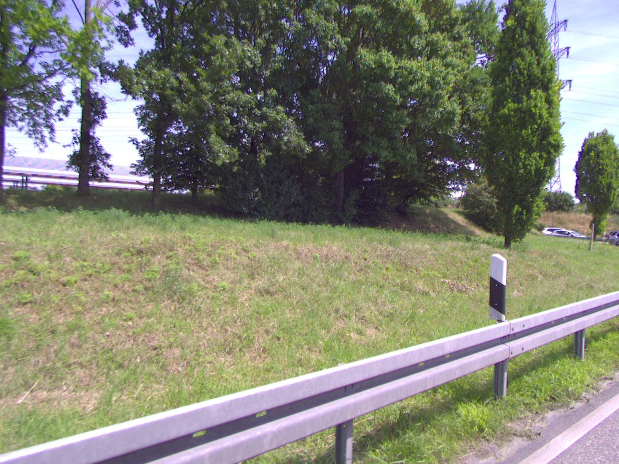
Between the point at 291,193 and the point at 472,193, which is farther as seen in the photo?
the point at 472,193

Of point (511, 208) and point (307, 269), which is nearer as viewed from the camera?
point (307, 269)

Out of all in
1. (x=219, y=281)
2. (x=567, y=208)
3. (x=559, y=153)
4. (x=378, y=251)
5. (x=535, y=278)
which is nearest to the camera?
(x=219, y=281)

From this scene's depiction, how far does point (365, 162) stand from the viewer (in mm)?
21622

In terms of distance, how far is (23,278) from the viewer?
6039 millimetres

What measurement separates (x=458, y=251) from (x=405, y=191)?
11.2 meters

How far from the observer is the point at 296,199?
1779 centimetres

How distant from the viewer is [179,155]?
16060mm

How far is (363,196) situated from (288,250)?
1220 centimetres

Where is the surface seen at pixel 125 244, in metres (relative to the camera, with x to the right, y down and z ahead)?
(-3.18, 0.20, 7.80)

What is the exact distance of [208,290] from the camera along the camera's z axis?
7.11 m

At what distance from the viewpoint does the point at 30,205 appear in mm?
11793

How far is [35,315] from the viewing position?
545 cm

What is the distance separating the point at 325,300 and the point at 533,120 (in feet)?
40.2

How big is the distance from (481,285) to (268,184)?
28.9 feet

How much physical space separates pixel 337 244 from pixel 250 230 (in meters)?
2.14

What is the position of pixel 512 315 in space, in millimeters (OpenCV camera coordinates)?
(3875, 1538, 8757)

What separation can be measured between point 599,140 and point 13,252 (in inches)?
1416

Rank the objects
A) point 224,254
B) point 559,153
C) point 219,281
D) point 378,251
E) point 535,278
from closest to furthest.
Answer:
point 219,281 → point 224,254 → point 378,251 → point 535,278 → point 559,153

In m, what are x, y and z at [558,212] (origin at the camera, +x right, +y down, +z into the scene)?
(42.95, -3.21, 79.15)

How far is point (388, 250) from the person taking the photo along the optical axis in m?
11.6

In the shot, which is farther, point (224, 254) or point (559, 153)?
point (559, 153)

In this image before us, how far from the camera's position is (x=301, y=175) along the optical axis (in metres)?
18.2
